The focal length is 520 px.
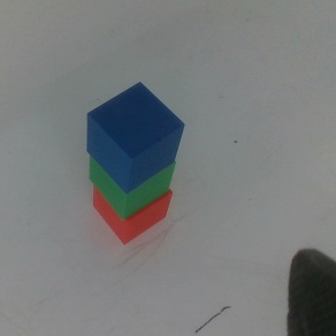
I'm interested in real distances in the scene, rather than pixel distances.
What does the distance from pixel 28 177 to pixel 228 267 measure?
214 mm

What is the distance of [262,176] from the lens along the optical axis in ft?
1.798

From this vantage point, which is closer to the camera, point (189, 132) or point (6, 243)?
point (6, 243)

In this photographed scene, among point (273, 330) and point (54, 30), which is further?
point (54, 30)

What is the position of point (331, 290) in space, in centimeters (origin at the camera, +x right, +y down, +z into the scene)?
(3.0, 2.3, 10.2)

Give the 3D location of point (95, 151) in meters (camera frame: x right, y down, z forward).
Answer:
(-0.054, -0.013, 0.392)

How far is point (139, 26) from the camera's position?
672 mm

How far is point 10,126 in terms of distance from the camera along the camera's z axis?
55.4cm

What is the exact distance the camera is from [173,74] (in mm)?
630

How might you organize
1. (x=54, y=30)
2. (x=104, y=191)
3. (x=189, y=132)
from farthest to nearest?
(x=54, y=30)
(x=189, y=132)
(x=104, y=191)

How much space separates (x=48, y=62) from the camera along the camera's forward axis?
24.42 inches

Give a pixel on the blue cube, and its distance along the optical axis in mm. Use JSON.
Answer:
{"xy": [135, 130], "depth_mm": 368}

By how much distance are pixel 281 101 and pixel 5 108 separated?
0.314 metres

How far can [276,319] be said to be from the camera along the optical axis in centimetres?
46.0

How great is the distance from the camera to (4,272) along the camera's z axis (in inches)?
17.92

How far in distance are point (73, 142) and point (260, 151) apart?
200mm

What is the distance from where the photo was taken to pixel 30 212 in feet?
1.616

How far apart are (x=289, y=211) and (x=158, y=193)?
156 millimetres
